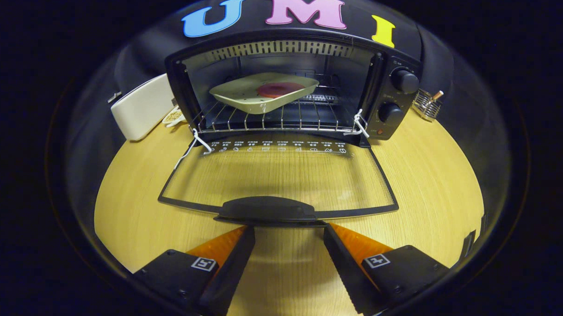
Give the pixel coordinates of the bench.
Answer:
[421,179]

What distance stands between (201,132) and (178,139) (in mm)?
111

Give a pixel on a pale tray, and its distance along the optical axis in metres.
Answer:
(245, 94), 0.193 metres

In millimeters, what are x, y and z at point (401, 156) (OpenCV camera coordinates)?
(221, -7, 217)

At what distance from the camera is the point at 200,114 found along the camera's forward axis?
0.203m

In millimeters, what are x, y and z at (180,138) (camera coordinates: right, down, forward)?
(-220, -52, 275)

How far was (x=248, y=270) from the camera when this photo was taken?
118 mm

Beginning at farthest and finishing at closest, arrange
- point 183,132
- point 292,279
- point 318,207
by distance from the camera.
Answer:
point 183,132, point 318,207, point 292,279

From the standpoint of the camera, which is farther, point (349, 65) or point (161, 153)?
point (161, 153)

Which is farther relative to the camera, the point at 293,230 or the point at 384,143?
the point at 384,143

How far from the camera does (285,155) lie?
0.745ft

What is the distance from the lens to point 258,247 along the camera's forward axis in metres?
0.139

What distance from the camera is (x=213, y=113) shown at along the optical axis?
0.238 meters

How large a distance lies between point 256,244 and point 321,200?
0.323 ft

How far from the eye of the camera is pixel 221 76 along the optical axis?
0.243 meters

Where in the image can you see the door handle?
(267, 209)

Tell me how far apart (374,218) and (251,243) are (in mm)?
151

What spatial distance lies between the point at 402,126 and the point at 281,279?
43.0cm

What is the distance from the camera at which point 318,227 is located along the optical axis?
0.150m

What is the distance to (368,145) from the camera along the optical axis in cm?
22.8
